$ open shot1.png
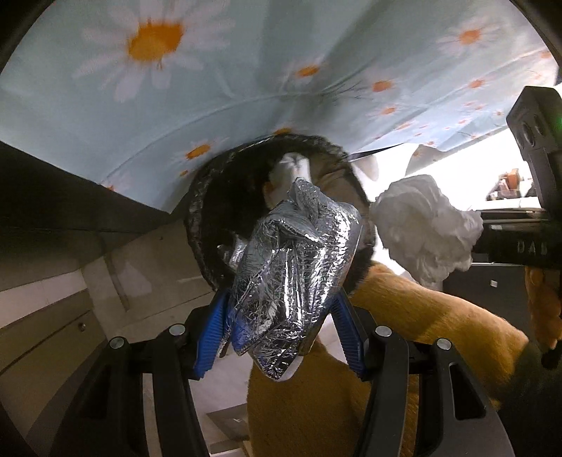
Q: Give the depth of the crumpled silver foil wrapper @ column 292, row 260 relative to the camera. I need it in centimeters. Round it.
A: 9
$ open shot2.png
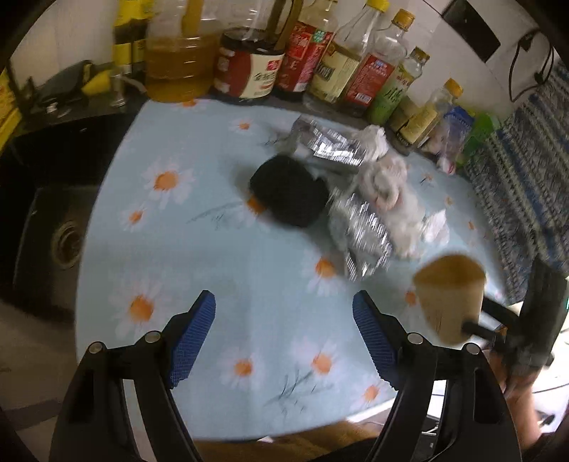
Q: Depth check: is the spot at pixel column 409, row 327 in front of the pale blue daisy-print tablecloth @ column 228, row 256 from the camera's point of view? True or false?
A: false
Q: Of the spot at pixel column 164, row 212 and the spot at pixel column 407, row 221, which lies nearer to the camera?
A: spot at pixel column 164, row 212
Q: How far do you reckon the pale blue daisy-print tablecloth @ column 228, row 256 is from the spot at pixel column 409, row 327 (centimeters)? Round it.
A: 23
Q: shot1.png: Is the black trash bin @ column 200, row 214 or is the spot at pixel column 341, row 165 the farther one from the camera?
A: spot at pixel column 341, row 165
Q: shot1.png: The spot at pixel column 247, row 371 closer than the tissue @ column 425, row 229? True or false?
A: false
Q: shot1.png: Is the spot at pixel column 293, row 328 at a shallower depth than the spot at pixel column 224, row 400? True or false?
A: true
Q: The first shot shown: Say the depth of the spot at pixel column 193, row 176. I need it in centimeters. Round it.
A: 25
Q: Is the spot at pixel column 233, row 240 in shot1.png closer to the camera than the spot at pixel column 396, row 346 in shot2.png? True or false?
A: false
